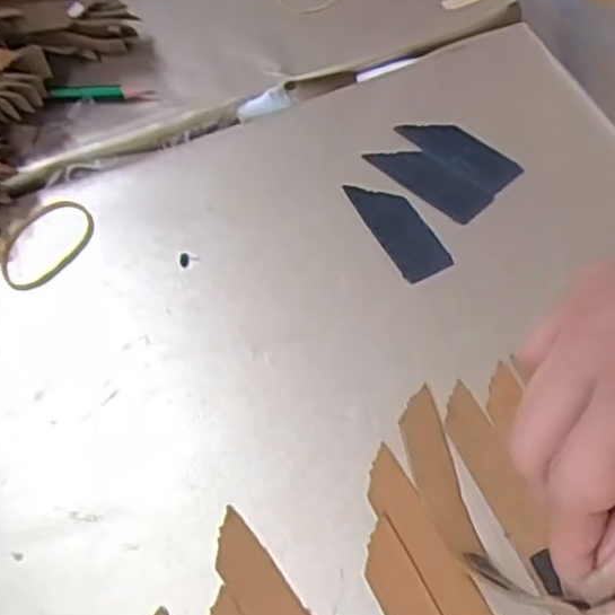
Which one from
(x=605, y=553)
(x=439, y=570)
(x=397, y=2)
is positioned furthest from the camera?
(x=397, y=2)

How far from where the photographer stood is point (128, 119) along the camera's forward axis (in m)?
0.427

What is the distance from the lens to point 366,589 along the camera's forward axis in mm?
267

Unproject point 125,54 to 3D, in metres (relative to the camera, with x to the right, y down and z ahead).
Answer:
(-0.100, -0.141, 0.460)

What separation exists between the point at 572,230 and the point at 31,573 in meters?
0.253

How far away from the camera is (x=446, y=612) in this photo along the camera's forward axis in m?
0.256

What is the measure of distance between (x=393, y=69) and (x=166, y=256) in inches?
6.35

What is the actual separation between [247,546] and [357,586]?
4.2cm

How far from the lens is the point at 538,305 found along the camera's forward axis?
1.053ft

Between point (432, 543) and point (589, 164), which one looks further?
point (589, 164)

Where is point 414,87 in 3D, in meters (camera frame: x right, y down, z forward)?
(0.057, -0.116, 0.415)

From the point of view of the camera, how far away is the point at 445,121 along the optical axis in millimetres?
391

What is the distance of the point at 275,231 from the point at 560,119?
14.6 cm

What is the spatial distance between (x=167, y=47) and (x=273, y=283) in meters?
0.179

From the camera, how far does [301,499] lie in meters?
0.292

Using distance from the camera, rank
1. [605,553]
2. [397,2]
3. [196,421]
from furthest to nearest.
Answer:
[397,2] → [196,421] → [605,553]

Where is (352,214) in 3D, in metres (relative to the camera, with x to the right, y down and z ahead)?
(0.021, -0.043, 0.366)

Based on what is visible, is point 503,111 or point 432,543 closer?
point 432,543

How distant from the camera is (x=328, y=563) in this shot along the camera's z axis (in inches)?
10.88

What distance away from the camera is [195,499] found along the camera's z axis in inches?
11.78

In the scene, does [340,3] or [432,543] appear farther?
[340,3]

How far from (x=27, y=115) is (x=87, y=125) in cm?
2.8

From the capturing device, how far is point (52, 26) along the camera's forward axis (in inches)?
17.31
